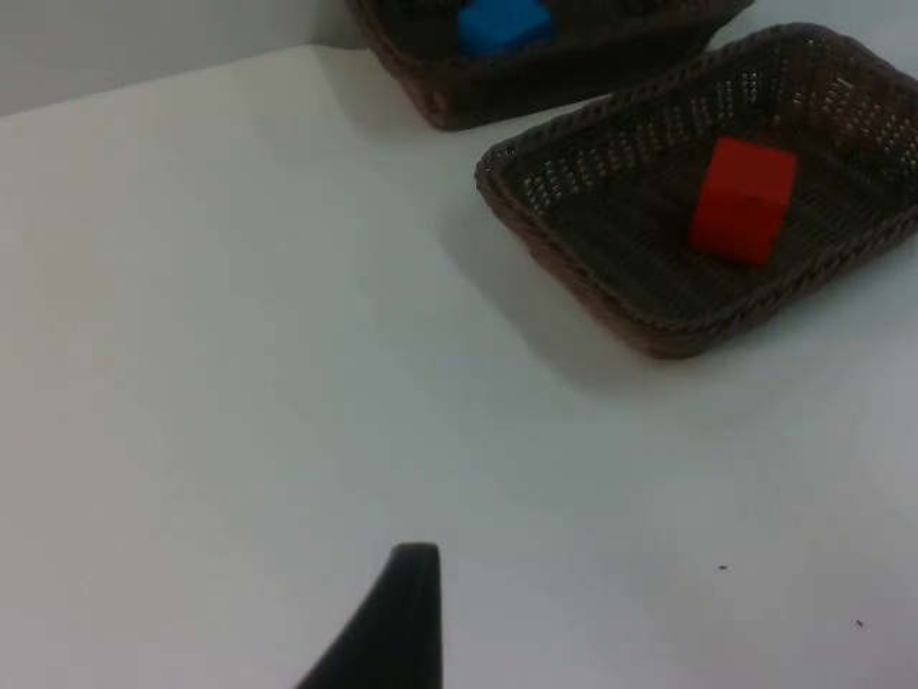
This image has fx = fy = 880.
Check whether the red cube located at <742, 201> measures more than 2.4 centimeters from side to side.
yes
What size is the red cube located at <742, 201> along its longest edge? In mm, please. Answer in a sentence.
A ruler laid along the red cube located at <742, 201> would read about 68 millimeters.
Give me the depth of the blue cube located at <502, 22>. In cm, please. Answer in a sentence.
Looking through the camera, the blue cube located at <502, 22> is about 63.2 centimeters away.
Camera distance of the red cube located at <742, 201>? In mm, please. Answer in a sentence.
From the viewpoint of this photo, the red cube located at <742, 201> is 511 millimeters away.
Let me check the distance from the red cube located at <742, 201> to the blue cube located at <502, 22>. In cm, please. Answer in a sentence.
The real-world distance between the red cube located at <742, 201> and the blue cube located at <502, 22> is approximately 23.4 centimeters.
